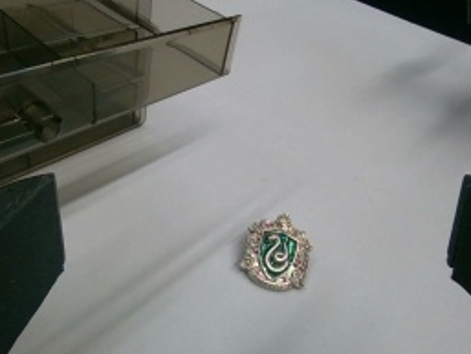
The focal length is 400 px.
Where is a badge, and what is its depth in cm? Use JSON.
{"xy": [275, 254], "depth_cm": 19.9}
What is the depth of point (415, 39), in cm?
51.5
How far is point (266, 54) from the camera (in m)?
0.40
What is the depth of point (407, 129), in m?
0.34
